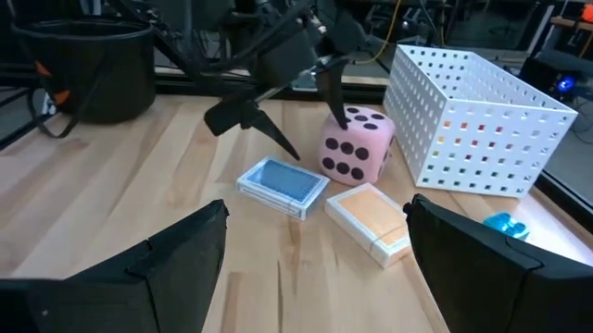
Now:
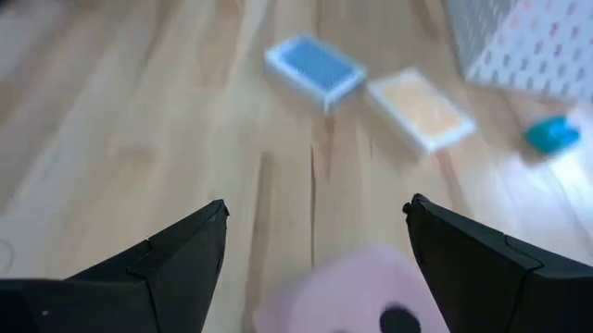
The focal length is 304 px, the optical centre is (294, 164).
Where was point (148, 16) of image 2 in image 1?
[131, 151]
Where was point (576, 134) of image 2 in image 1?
[523, 227]
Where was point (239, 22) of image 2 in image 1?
[213, 151]
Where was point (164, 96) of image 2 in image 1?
[137, 222]
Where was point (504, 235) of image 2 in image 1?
on the gripper
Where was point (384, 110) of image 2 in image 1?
[345, 220]
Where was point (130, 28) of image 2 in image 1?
[113, 162]
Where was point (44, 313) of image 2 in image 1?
on the gripper
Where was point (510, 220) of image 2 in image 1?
hidden
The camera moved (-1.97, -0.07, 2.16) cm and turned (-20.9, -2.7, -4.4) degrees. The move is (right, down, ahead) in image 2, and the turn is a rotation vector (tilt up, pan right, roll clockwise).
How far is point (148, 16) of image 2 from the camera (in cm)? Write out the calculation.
Match in image 1: (131, 151)
Lens distortion: small
Corrected for the turn = (131, 151) rotated by (20.9, 2.7, 4.4) degrees = (141, 21)
Disparity in x = 141 − 148 = -7 px, too small to triangulate
Depth ≈ 36.9 cm
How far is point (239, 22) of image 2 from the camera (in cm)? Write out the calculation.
Match in image 1: (213, 151)
Lens distortion: small
Corrected for the turn = (213, 151) rotated by (20.9, 2.7, 4.4) degrees = (227, 27)
Disparity in x = 227 − 239 = -12 px
Pixels from centre = 227 − 294 = -67 px
Depth = (focal length × move right − pixels from centre × move ahead) ÷ disparity = (304 × (-1.97) − (-67) × 2.16) ÷ (-12) = (-598.88 − (-144.72)) ÷ (-12) = -454.16 ÷ (-12) = 37.8 cm
